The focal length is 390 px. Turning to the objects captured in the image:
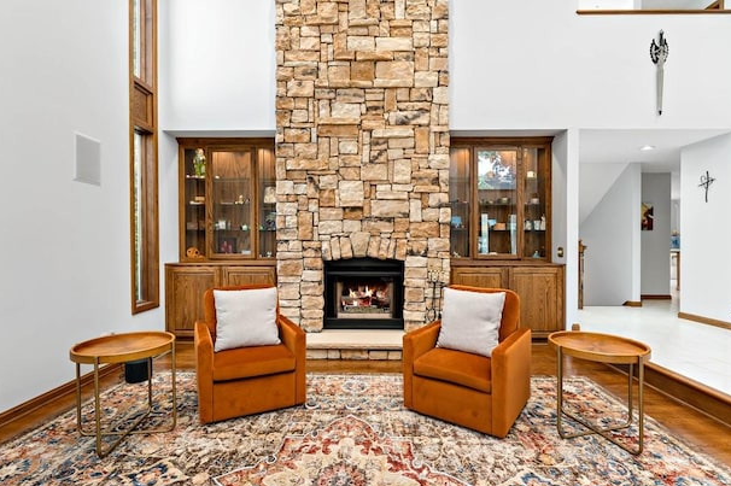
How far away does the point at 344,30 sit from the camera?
14.9ft

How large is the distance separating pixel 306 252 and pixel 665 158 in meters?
6.00

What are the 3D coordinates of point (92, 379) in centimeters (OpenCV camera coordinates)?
(-242, 121, 339)

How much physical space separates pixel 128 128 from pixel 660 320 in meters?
7.26

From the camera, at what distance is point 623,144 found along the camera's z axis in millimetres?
5331

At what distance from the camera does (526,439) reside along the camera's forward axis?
95.2 inches

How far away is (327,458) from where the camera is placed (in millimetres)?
2204

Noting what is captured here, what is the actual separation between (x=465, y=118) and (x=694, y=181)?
11.7 ft

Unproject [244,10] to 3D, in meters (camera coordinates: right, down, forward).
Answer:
(-1.47, -2.81, 4.69)

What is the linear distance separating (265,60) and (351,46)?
106cm

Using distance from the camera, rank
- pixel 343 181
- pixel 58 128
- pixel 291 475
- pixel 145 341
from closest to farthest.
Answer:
pixel 291 475 → pixel 145 341 → pixel 58 128 → pixel 343 181

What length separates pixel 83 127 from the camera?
338cm

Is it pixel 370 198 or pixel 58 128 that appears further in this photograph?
pixel 370 198

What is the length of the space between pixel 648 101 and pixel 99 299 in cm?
636

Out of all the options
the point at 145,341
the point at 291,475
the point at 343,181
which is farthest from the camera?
the point at 343,181

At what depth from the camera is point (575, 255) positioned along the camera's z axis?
4735 mm

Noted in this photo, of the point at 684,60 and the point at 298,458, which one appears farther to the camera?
the point at 684,60

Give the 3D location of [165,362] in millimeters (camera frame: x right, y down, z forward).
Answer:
(-2069, 1237, 3968)

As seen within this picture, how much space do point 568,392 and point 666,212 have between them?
21.4 ft

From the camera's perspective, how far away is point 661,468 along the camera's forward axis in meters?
2.13

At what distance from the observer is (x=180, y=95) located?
475 cm

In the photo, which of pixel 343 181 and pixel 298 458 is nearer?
pixel 298 458

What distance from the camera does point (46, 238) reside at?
296 centimetres
